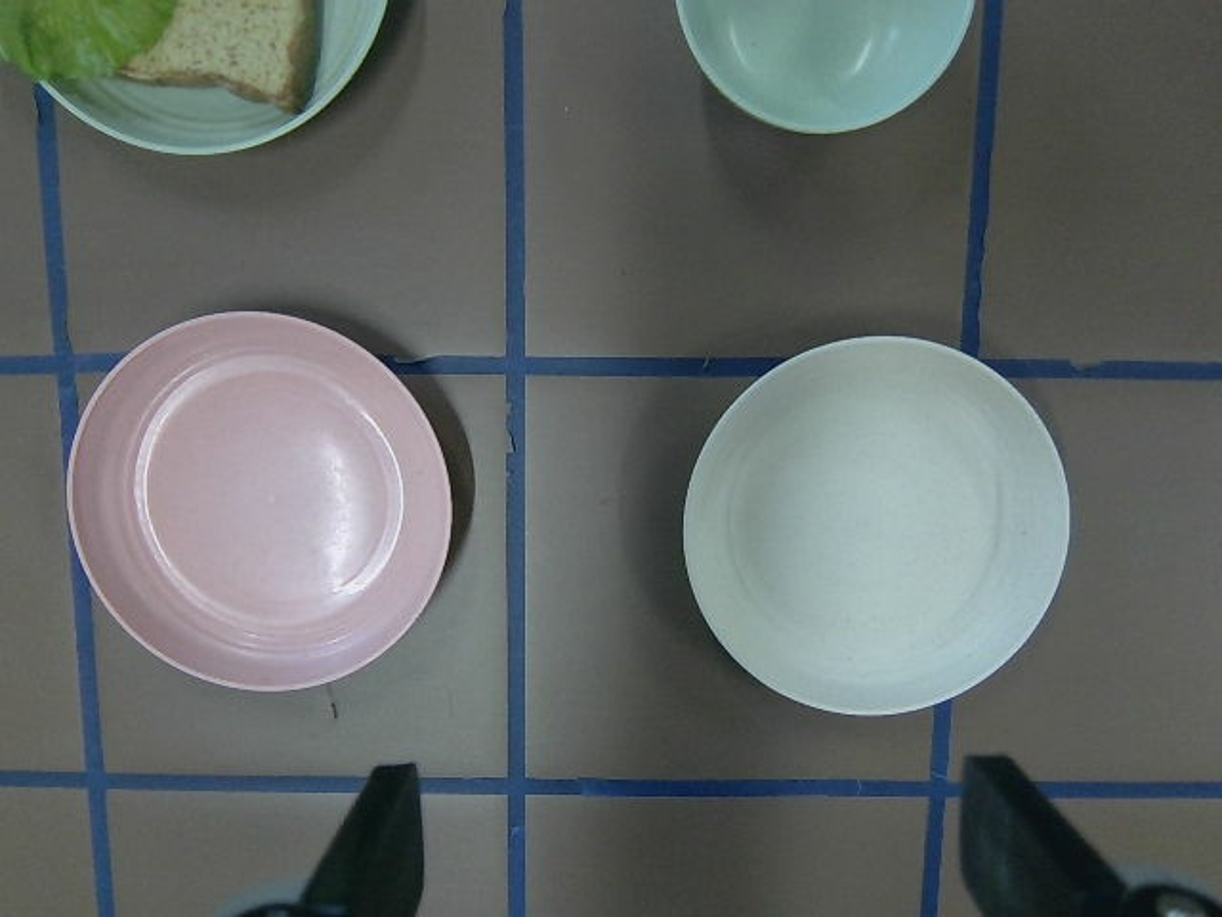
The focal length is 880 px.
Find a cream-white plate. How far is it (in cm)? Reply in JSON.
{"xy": [875, 526], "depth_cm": 48.4}
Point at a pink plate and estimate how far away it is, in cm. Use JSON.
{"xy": [260, 495], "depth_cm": 48.9}
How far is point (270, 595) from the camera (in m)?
0.50
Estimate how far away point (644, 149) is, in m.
0.46
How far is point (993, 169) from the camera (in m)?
0.46
